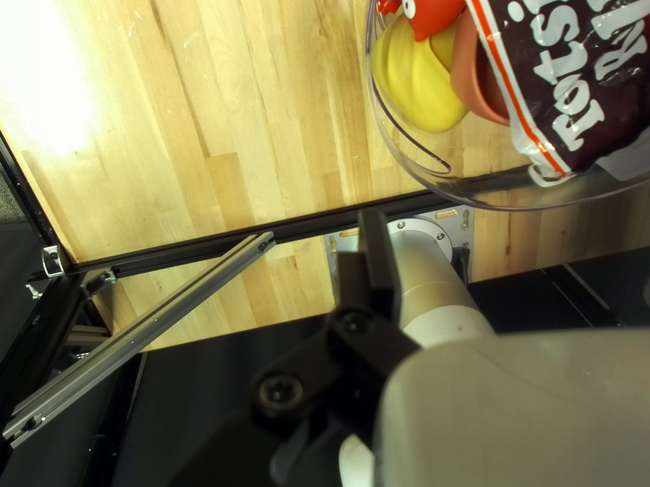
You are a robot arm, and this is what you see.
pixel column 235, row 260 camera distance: 51.6 centimetres
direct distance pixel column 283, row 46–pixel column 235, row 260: 22.4 centimetres
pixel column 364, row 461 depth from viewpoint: 36.9 centimetres
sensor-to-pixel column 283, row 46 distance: 46.3 centimetres
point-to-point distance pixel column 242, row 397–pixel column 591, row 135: 69.0 centimetres
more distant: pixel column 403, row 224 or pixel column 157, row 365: pixel column 157, row 365
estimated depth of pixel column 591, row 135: 31.5 centimetres
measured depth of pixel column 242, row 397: 82.8 centimetres
